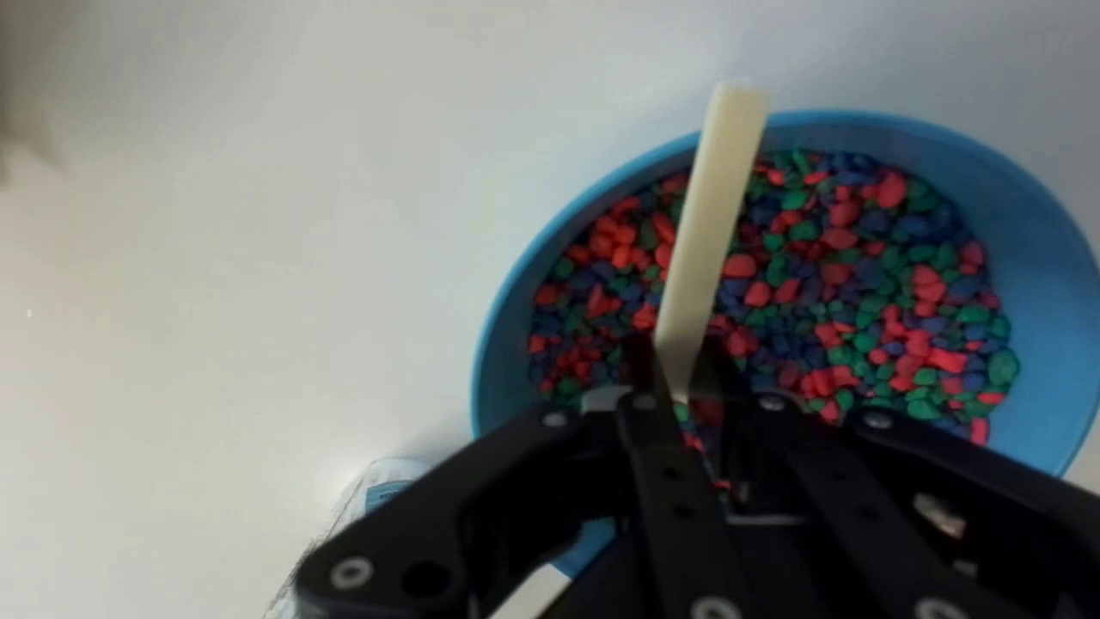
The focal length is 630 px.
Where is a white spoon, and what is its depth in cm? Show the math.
Location: (712, 220)
Edges: (676, 233), (729, 248)
Span in pixels = sqrt((729 - 676)^2 + (248 - 233)^2) = 55 px
Physical span ≈ 1.2 cm
Depth = focal length * physical span / span in pixels = 630 * 1.2 / 55 = 13.7 cm
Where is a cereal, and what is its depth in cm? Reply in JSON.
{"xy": [825, 284], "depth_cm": 19.1}
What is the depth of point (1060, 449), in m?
0.181
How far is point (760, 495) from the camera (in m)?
0.116
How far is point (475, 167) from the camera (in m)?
0.216
